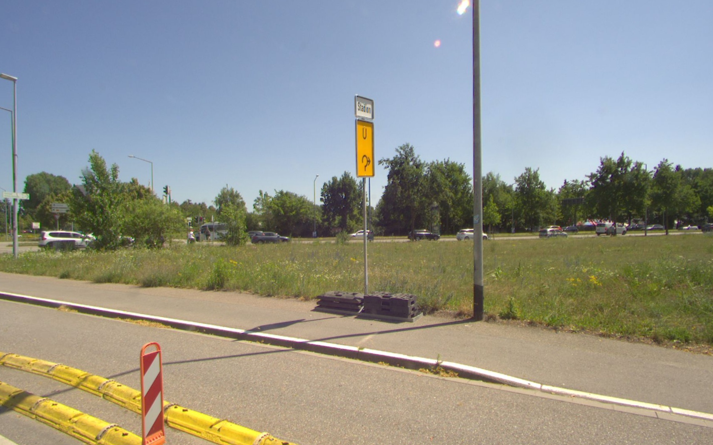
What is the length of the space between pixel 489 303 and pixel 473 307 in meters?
0.60

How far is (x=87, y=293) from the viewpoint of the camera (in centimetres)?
956

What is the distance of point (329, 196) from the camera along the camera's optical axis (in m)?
70.8

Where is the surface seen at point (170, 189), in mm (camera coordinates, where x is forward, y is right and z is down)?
(37249, -17148, -2939)

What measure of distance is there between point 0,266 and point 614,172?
61.6 m

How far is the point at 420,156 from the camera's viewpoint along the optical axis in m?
47.3

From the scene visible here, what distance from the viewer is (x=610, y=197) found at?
175ft

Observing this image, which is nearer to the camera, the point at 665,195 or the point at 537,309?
the point at 537,309

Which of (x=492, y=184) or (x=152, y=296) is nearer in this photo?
(x=152, y=296)

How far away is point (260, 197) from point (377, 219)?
23.1 m

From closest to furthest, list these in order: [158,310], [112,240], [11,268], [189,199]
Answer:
1. [158,310]
2. [11,268]
3. [112,240]
4. [189,199]

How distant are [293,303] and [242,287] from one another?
216 cm

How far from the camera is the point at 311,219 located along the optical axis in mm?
73764

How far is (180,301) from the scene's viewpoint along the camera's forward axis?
8234 mm

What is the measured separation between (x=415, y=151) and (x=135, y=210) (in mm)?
30944

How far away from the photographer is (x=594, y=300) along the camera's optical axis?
7.43 metres

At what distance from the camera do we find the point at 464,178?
74.9 m

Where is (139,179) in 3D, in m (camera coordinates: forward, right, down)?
(71.14, -38.35, -7.33)

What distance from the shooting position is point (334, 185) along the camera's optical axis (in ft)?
228

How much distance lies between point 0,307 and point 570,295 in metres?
11.6

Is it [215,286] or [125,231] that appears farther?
[125,231]

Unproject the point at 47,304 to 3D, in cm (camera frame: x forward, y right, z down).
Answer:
(874, -680, 173)

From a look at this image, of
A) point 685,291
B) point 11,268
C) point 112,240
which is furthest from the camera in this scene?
point 112,240
